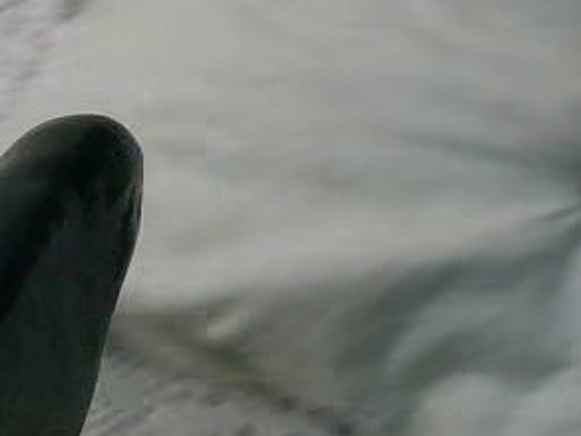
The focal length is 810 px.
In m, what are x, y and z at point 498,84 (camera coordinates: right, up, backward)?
(0.076, 0.049, -0.289)

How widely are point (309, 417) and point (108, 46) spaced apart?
0.180m

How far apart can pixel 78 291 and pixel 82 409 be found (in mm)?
14

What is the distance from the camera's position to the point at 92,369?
0.307 feet

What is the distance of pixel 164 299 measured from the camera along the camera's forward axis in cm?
32.2

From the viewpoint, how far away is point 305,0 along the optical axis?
1.067 ft

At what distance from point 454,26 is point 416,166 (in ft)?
0.202

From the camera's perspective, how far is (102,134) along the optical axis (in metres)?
0.095

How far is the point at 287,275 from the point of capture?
295 mm

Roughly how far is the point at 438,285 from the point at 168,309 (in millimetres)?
108

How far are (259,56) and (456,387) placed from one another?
14.5 centimetres

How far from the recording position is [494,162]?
0.911ft

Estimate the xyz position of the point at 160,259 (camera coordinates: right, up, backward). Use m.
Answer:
(-0.049, -0.015, -0.315)

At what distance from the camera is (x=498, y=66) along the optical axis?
0.958 feet

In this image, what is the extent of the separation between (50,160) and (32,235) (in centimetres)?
1.3

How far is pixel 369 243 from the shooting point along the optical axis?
0.285 meters

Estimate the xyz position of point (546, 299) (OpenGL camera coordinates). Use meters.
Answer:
(0.085, -0.027, -0.270)

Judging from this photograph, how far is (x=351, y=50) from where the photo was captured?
30.7 centimetres
